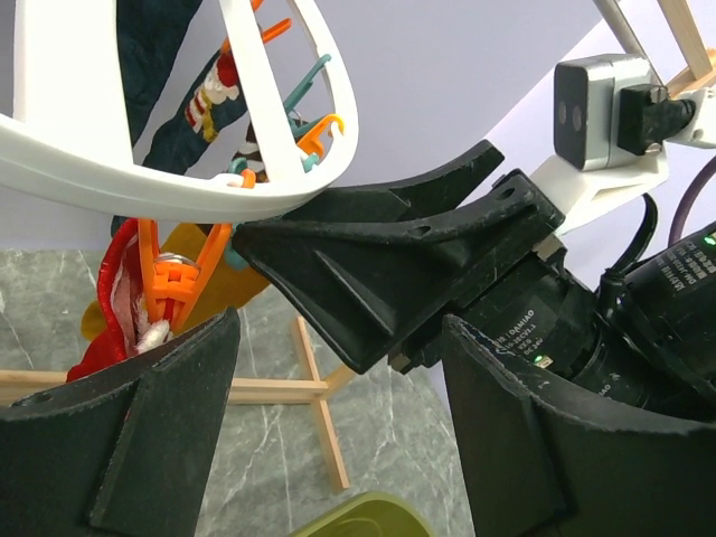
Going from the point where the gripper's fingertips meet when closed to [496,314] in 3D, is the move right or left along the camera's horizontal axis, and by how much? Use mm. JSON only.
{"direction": "right", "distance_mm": 63}

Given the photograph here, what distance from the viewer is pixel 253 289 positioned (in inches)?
8.30

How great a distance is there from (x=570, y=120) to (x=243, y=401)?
516mm

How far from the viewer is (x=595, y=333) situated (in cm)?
19.9

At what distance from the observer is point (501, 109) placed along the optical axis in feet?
2.628

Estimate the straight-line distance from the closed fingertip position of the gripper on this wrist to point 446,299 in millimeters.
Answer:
47

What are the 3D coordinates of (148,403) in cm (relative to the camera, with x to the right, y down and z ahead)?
(-4.1, 2.6, 8.5)

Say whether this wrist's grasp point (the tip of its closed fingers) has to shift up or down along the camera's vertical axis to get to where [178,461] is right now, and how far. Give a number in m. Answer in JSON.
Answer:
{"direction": "down", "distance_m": 0.026}

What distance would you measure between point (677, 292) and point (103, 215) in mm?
598

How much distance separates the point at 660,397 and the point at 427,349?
4.59 inches

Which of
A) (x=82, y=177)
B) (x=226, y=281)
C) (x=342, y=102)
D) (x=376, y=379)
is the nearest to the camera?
(x=82, y=177)

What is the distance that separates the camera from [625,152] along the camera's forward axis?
0.553 ft

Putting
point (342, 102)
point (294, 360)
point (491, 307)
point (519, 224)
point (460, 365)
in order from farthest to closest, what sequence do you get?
point (294, 360), point (342, 102), point (491, 307), point (519, 224), point (460, 365)

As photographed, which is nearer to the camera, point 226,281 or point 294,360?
point 226,281

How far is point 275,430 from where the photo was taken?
1.927 ft

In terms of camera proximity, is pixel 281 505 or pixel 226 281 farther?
pixel 281 505

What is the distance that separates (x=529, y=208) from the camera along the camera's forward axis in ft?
0.501

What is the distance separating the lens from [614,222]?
27.68 inches

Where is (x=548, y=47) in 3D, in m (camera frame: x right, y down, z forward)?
(0.320, -0.373, 0.721)

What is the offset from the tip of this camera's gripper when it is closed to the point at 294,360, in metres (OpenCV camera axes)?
(-0.091, 0.123, 0.539)

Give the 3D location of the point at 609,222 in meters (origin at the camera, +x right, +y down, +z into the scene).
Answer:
(0.412, -0.080, 0.708)

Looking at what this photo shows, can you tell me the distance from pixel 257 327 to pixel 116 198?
59.5 centimetres

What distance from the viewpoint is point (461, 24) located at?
60.5 centimetres

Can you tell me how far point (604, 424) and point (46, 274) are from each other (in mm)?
614

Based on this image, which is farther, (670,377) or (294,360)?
(294,360)

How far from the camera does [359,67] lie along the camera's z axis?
579 millimetres

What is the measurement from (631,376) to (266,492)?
457mm
